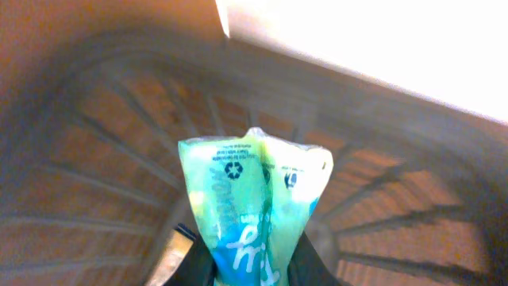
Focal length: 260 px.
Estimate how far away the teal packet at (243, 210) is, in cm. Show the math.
Actual size ≈ 3.3 cm
Opposite edges: (195, 219), (317, 198)
Size in pixels = √((317 − 195)² + (219 − 198)²) = 124 px
Depth = focal length × actual size ÷ size in pixels = 260 × 3.3 ÷ 124 = 6.9 cm
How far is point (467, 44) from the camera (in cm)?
35.2
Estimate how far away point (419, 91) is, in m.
0.450
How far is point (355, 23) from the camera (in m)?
0.403
